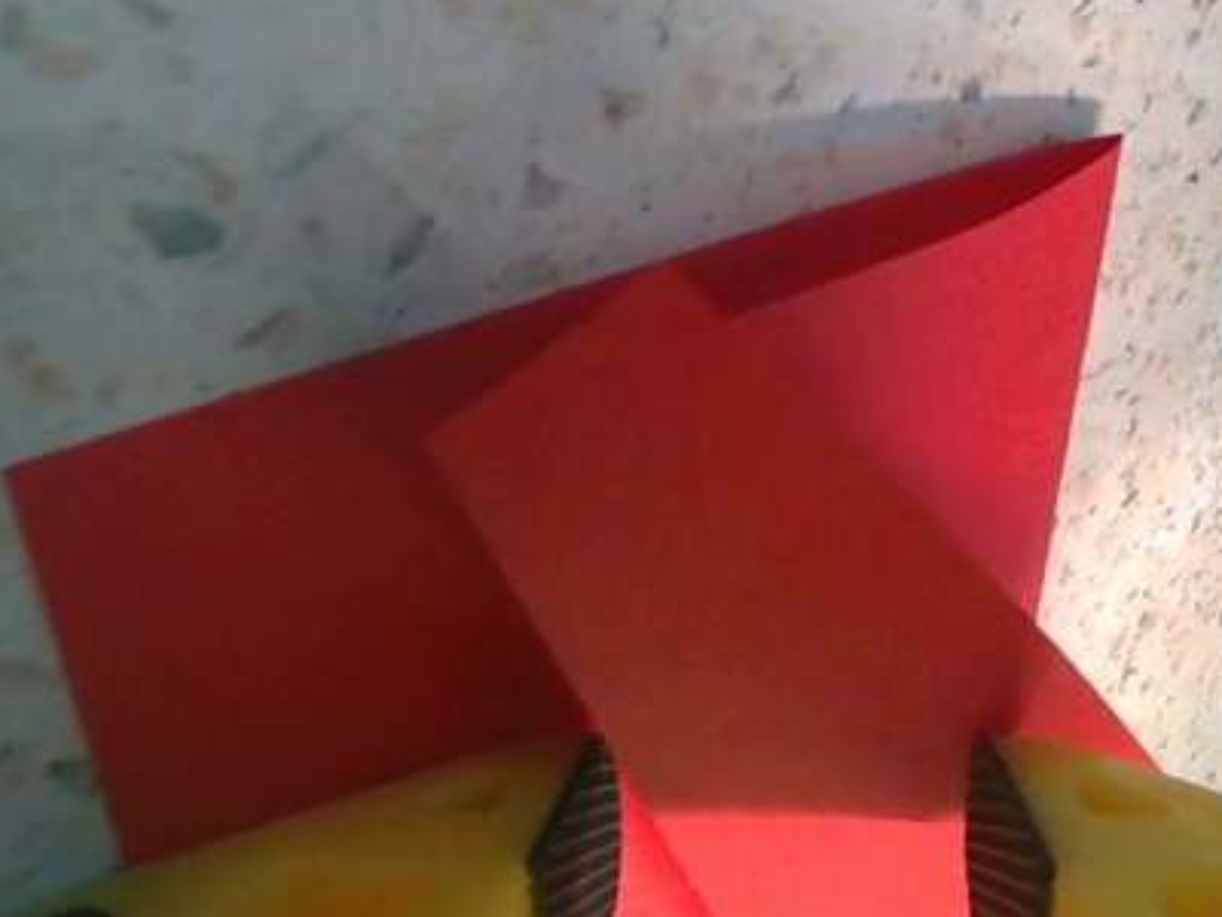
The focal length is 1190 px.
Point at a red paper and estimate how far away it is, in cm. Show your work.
Pixel: (792, 655)
Endpoints: (648, 805), (968, 559)
Apparent size = √((968 − 648)² + (805 − 559)²) = 404 px
Actual size ≈ 3.1 cm
Depth = focal length × actual size ÷ apparent size = 1190 × 3.1 ÷ 404 = 9.1 cm
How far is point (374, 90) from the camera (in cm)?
6.3
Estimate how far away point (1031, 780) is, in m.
0.082
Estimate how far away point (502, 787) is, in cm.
7.8
